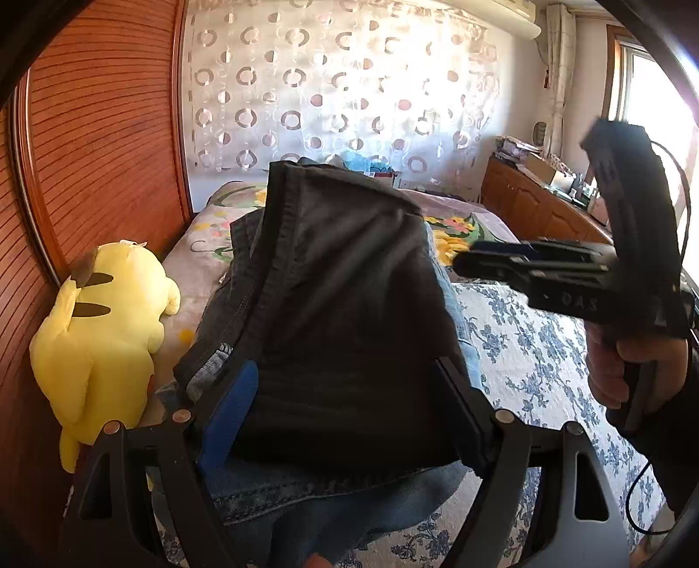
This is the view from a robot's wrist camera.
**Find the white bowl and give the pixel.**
not found

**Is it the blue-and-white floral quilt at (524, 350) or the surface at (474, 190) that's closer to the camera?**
the blue-and-white floral quilt at (524, 350)

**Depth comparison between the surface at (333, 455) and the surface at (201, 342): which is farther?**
the surface at (201, 342)

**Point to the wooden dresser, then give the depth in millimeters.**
(533, 206), 1408 millimetres

